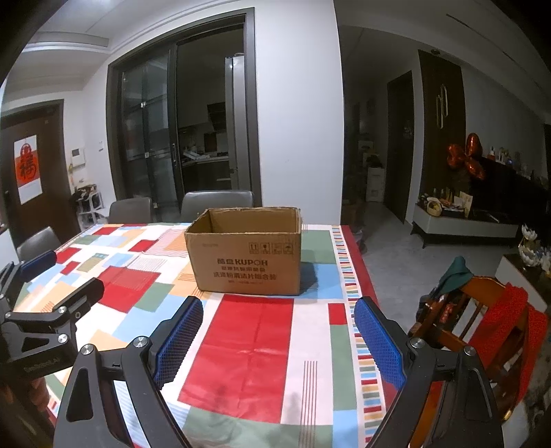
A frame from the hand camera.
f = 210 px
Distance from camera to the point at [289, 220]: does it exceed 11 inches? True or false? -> true
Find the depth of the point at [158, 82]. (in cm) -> 127.6 centimetres
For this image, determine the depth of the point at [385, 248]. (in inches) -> 79.1 inches
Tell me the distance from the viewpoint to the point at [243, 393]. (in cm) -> 25.0 centimetres
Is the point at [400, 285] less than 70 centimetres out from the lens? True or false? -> false
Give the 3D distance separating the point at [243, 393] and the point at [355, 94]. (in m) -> 4.003 metres
